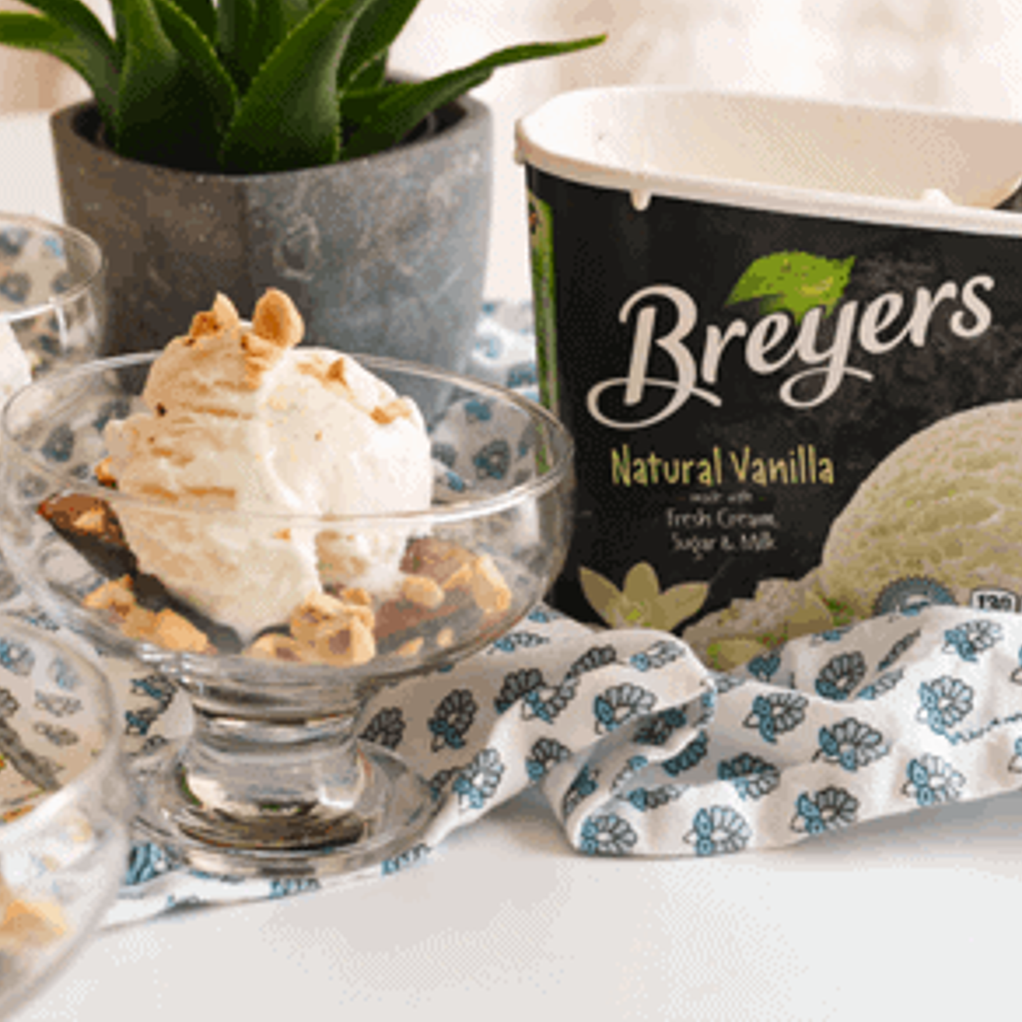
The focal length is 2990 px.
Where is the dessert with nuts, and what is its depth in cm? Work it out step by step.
Pixel: (271, 505)
Opposite edges: (117, 421), (502, 610)
Span in pixels = √((502 - 117)² + (610 - 421)²) = 429 px
Actual span ≈ 8.4 cm
Depth = focal length × actual span / span in pixels = 2990 × 8.4 / 429 = 58.5 cm
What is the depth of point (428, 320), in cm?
76.2
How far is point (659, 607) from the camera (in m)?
0.680
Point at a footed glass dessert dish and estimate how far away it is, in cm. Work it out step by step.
Pixel: (250, 593)
Opposite edges: (5, 551), (516, 621)
Span in pixels = √((516 - 5)² + (621 - 551)²) = 516 px
Actual span ≈ 10.1 cm
Depth = focal length × actual span / span in pixels = 2990 × 10.1 / 516 = 58.5 cm
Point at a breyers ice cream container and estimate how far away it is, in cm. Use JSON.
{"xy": [876, 369], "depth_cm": 66.0}
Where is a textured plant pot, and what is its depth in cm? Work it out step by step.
Pixel: (295, 239)
Opposite edges: (64, 215), (484, 250)
Span in pixels = √((484 - 64)² + (250 - 215)²) = 421 px
Actual span ≈ 10.4 cm
Depth = focal length × actual span / span in pixels = 2990 × 10.4 / 421 = 73.9 cm
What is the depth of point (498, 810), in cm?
61.7
